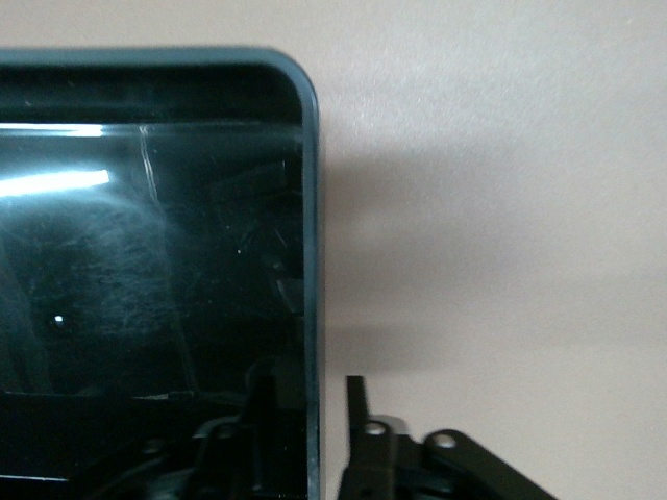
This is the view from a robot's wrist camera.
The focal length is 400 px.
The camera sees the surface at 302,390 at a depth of 9 inches.
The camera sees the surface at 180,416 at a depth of 9 inches.
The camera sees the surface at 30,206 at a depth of 8 inches.
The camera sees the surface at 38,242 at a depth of 8 inches.
